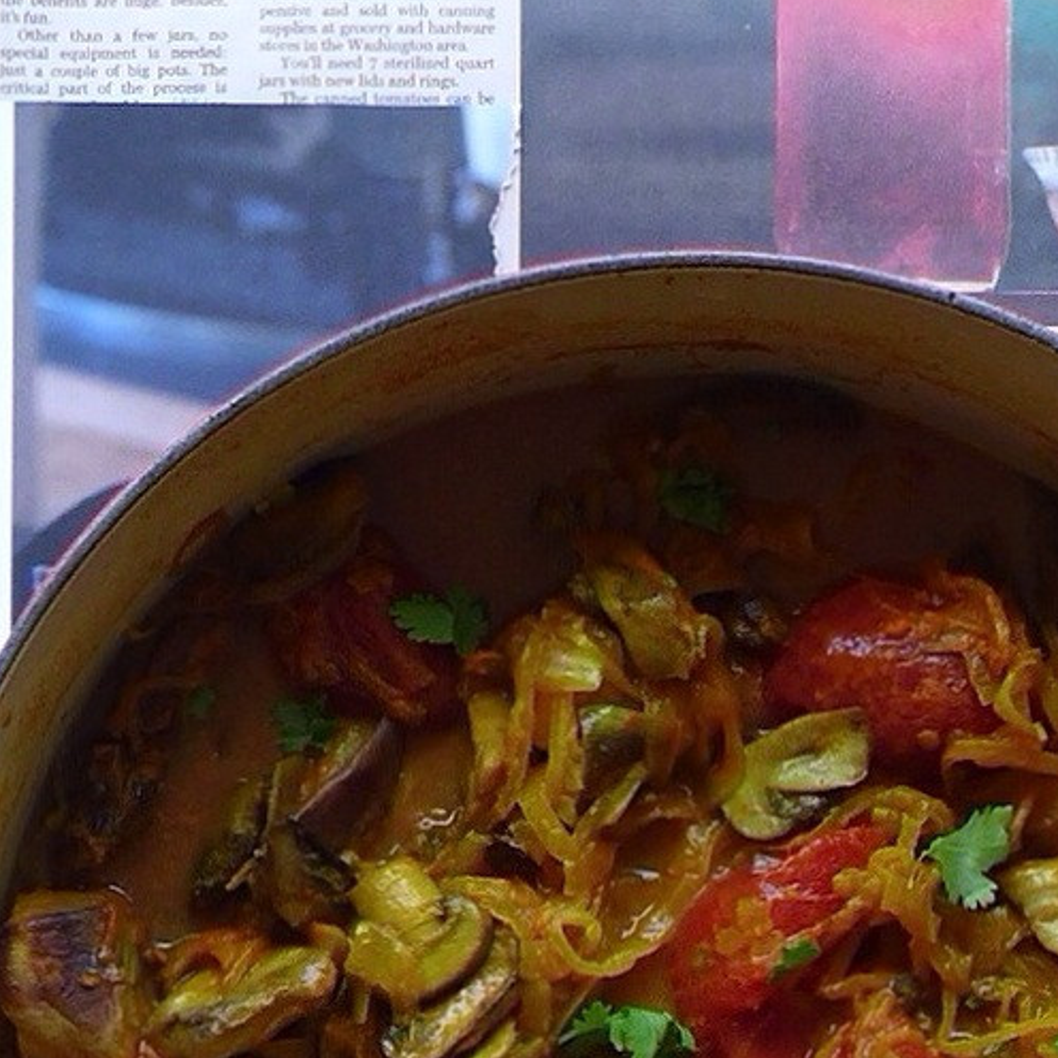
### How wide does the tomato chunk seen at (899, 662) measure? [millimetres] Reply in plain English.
Side to side, the width of the tomato chunk seen at (899, 662) is about 43 millimetres.

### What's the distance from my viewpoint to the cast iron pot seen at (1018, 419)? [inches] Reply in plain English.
The cast iron pot seen at (1018, 419) appears at a camera distance of 24.3 inches.

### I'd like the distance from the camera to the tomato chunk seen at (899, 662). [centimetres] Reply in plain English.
The estimated depth of the tomato chunk seen at (899, 662) from the camera is 61.6 centimetres.

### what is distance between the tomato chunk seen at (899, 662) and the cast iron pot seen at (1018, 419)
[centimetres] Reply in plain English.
Measured point to point, the tomato chunk seen at (899, 662) and the cast iron pot seen at (1018, 419) are 4.7 centimetres apart.

